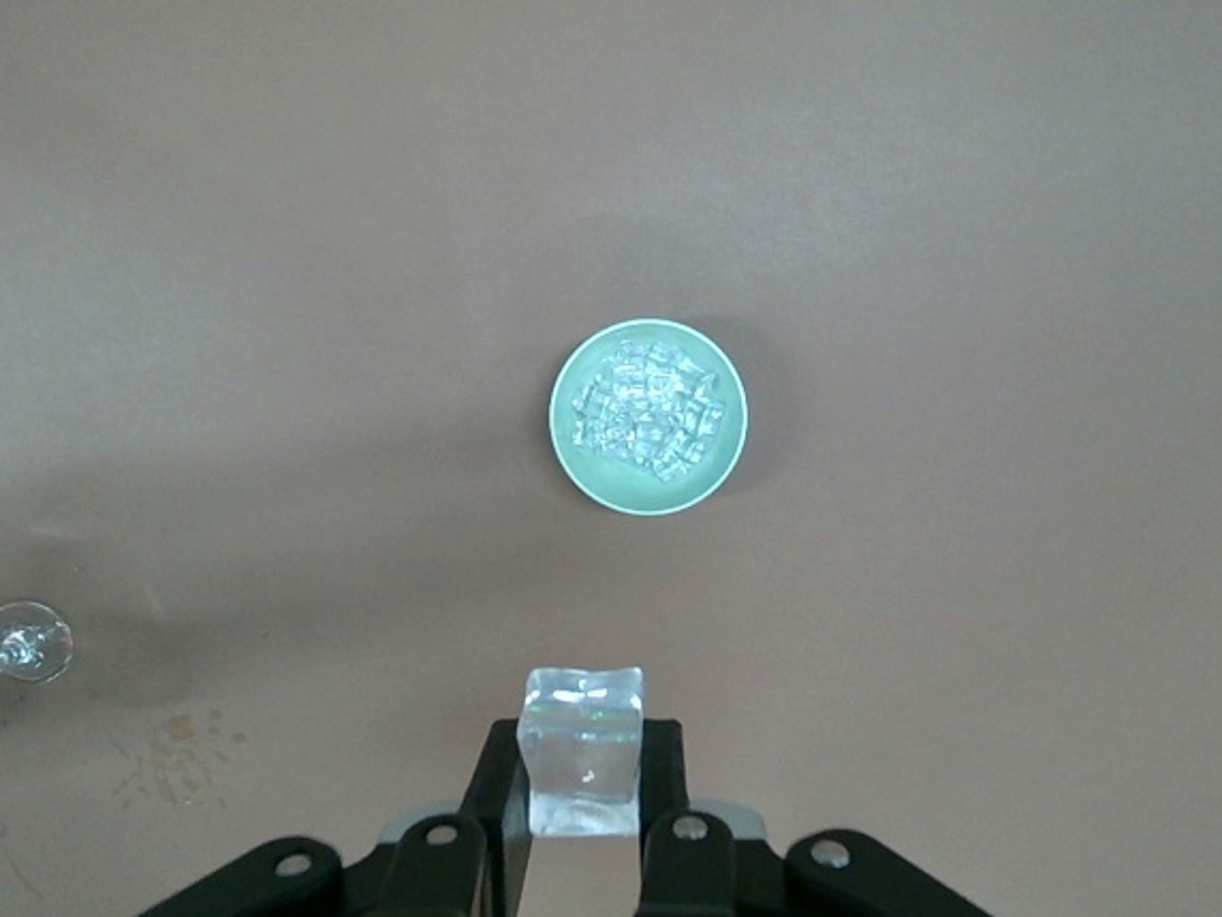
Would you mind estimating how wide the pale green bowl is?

Something like 13.5 cm.

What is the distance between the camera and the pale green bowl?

That's 59.3 cm.

